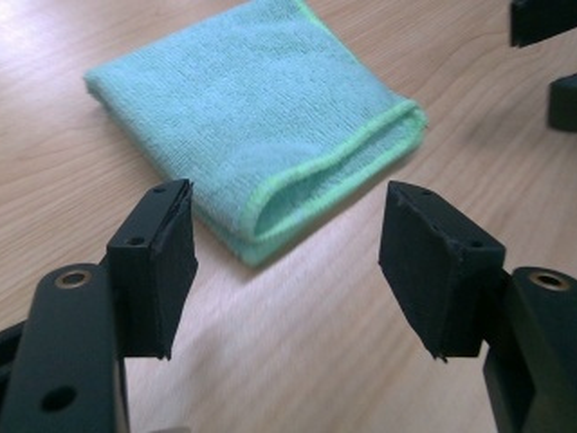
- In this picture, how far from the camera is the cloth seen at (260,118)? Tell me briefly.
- It's roughly 17.0 centimetres from the lens.
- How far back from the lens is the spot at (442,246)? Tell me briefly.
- The camera is 7.6 centimetres from the spot at (442,246).
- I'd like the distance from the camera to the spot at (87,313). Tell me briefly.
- Somewhere near 5.9 centimetres.
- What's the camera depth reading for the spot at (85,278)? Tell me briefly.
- Somewhere near 6.7 centimetres.
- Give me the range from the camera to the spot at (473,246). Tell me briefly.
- About 7.4 centimetres.
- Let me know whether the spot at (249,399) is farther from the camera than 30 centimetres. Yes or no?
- no
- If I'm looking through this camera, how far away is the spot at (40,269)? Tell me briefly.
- It's 14.5 centimetres away.
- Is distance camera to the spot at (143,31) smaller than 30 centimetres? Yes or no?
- yes
